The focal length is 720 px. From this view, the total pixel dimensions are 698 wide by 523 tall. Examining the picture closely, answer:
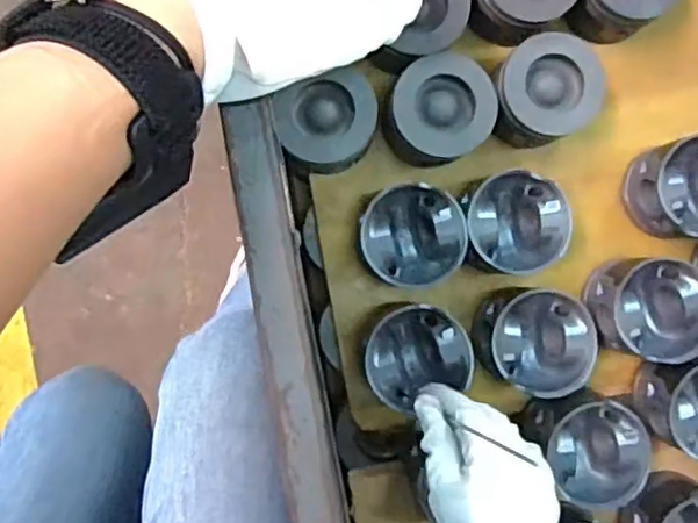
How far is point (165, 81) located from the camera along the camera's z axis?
0.227 meters

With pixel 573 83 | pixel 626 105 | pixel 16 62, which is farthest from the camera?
pixel 626 105

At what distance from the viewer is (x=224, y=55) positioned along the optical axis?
0.250 meters

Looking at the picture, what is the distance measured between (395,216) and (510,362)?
0.522 feet

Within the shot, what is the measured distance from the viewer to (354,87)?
592 millimetres

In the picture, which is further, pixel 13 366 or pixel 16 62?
pixel 13 366

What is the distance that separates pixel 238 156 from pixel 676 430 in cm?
49.6

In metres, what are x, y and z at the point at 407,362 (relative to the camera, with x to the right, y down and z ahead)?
(0.051, 0.087, 0.643)

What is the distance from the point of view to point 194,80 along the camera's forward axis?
239mm

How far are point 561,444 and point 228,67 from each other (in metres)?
0.471

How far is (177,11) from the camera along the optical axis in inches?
9.30

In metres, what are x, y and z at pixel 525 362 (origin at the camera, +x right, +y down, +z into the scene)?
(0.156, 0.088, 0.648)

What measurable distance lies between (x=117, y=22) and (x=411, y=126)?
401 mm

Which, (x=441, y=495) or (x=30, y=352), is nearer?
(x=441, y=495)

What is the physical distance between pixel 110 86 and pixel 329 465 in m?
0.168

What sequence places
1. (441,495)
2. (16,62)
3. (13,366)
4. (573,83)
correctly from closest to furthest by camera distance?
(16,62), (441,495), (573,83), (13,366)

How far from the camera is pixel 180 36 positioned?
0.235 meters

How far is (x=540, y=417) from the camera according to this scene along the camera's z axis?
2.108 ft

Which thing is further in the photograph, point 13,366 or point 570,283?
point 13,366

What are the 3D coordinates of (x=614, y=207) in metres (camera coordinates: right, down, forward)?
(0.253, -0.052, 0.686)

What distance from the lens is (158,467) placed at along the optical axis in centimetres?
45.7

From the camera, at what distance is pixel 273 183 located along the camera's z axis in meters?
0.291

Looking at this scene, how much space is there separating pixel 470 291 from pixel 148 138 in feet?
1.583
